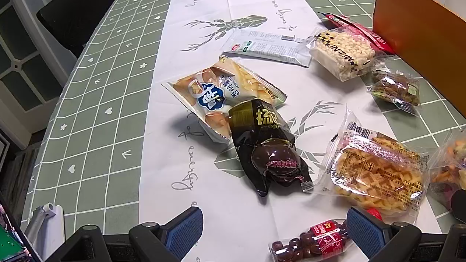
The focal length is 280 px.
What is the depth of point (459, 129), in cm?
29.3
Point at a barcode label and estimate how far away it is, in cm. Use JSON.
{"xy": [351, 126], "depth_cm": 26.2}
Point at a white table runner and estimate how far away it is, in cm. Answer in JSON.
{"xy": [188, 169], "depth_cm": 29.2}
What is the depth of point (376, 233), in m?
0.11
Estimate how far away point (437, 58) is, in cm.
30.5
